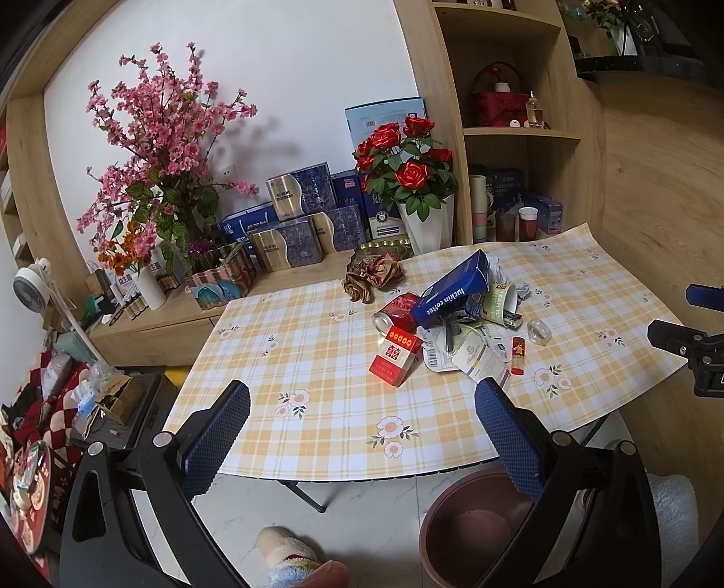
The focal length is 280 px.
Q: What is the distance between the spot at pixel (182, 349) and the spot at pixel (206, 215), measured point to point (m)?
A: 0.596 m.
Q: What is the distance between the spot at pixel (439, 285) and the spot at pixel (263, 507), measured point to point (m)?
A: 0.879 m.
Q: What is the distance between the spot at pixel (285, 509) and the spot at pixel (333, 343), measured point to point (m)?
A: 0.624 m.
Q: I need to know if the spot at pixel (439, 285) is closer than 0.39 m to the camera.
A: No.
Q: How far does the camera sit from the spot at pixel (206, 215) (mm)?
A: 1064 mm.
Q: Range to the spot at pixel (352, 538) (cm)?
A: 58.8 cm.
